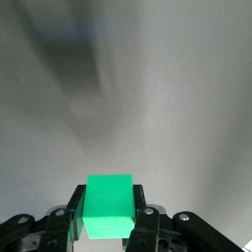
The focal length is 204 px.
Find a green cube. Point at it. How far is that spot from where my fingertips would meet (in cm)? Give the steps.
Where the fingertips would meet: at (110, 205), depth: about 16.4 cm
Green cube: at (109, 206), depth: about 13.2 cm
Ahead = object depth - fingertip depth = 13.2 - 16.4 = -3.2 cm
Right of the fingertips: about 0.2 cm
Down from the fingertips: about -1.1 cm
Straight-line distance = sqrt(ahead^2 + right^2 + down^2) = sqrt((-3.2)^2 + 0.2^2 + (-1.1)^2) = 3.4 cm
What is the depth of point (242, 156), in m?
0.292
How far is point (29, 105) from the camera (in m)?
0.209
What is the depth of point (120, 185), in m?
0.146
